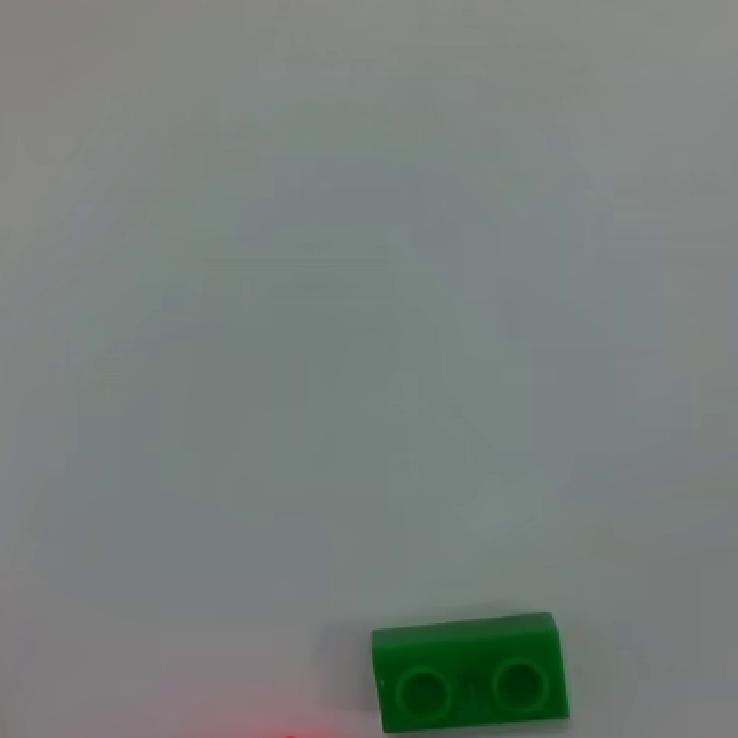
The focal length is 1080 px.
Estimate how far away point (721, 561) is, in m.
0.182
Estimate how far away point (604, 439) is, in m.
0.182
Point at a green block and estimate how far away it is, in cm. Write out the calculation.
Location: (476, 671)
Edge pixels: (376, 683), (561, 664)
Apparent size = sqrt((561 - 376)**2 + (683 - 664)**2) = 186 px
Actual size ~ 3.0 cm
Distance = focal length * actual size / apparent size = 1080 * 3.0 / 186 = 17.4 cm
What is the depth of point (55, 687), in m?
0.199
